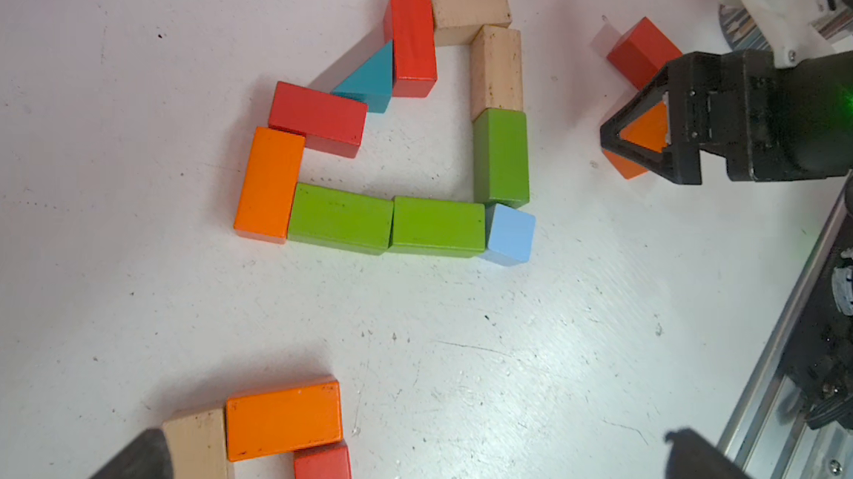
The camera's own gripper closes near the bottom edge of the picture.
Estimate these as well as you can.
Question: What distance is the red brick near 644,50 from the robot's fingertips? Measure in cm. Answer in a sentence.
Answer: The distance separating the red brick near 644,50 from the fingertips is 37.2 cm.

